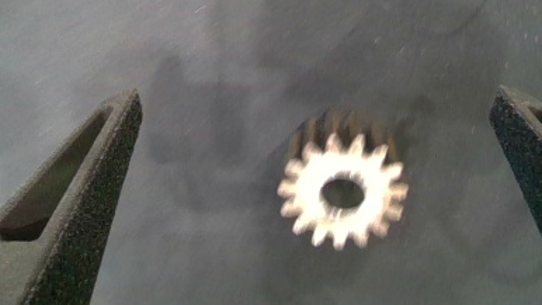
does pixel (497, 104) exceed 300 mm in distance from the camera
nope
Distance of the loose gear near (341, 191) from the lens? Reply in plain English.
In this image, the depth of the loose gear near (341, 191) is roughly 158 mm.
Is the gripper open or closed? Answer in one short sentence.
The gripper is open, with its two fingers spread wide apart.
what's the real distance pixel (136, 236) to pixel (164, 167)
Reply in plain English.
The real-world distance between pixel (136, 236) and pixel (164, 167) is approximately 38 mm.
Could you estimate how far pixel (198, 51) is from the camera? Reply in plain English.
Measured from the camera, pixel (198, 51) is 162 mm away.
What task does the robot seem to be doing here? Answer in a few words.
Picking up a gear
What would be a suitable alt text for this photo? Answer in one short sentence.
A pale toothed gear with a round center hole sits on a dark gray surface between two gripper fingers.
